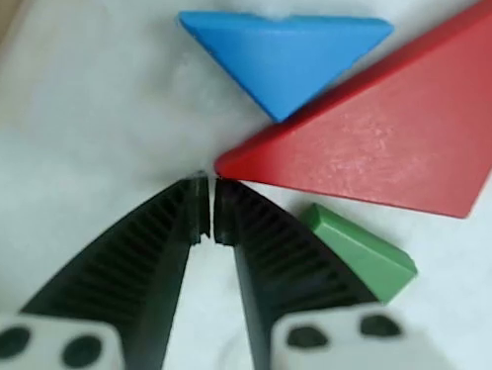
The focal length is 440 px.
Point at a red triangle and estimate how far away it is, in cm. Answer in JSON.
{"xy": [394, 133], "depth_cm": 11.0}
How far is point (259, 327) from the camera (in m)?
0.081
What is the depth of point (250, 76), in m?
0.101
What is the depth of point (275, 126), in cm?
11.5
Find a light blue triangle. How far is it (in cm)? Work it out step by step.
Position in the image: (286, 54)
Opposite edges: (282, 121), (286, 18)
Size in pixels = sqrt((286 - 282)^2 + (121 - 18)^2) = 103 px
Actual size ≈ 2.4 cm
Distance = focal length * actual size / size in pixels = 440 * 2.4 / 103 = 10.3 cm
